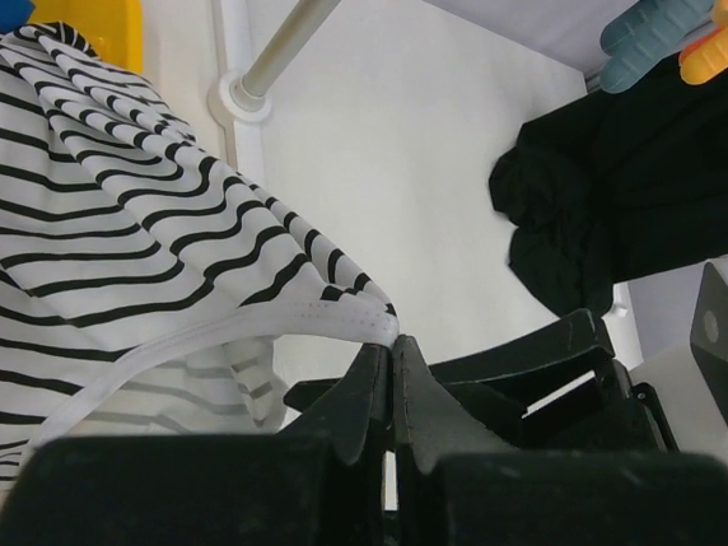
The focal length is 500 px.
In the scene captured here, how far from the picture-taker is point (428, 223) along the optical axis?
63.0 centimetres

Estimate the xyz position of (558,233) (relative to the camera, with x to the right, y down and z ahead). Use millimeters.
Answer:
(289, -59, 726)

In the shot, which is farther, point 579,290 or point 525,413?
point 579,290

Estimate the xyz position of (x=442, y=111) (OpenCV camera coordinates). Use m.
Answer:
(0.110, -0.227, 0.695)

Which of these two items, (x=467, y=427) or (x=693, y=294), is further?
(x=693, y=294)

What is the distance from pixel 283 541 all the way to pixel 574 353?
162 millimetres

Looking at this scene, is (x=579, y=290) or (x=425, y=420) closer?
(x=425, y=420)

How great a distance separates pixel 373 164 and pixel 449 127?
161 millimetres

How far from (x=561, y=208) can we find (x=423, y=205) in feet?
0.794

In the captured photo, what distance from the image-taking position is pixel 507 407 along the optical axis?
178 mm

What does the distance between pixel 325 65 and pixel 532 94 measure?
1.342 feet

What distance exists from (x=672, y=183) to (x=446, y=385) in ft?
2.045

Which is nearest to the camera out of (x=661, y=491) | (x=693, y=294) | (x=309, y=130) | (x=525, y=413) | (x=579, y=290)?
(x=661, y=491)

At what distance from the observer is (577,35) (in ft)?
2.784

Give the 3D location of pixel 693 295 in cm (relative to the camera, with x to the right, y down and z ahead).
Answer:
(55.3, 3.8, 80.3)

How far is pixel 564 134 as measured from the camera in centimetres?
74.0

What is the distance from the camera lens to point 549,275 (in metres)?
0.711

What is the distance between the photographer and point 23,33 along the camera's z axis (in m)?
0.368

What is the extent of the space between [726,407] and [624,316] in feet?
2.516

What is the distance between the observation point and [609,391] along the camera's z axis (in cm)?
16.7

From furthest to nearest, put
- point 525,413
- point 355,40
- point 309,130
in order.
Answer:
point 355,40 > point 309,130 > point 525,413

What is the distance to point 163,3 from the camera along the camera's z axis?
502 millimetres

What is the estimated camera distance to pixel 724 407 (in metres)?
0.144
